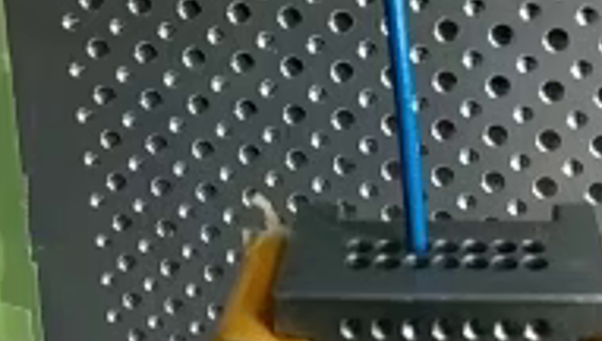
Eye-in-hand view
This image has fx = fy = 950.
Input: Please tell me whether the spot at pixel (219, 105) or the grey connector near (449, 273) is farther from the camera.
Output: spot at pixel (219, 105)
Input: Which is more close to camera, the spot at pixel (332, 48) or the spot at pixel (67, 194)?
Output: spot at pixel (332, 48)
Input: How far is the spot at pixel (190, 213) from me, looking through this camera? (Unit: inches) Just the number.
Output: 16.5
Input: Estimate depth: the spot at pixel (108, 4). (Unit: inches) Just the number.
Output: 15.0
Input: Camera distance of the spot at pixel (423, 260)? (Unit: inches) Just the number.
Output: 4.6
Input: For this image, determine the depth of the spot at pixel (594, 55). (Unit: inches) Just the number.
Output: 13.0
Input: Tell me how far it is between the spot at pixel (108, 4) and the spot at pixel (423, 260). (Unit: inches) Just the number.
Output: 11.4
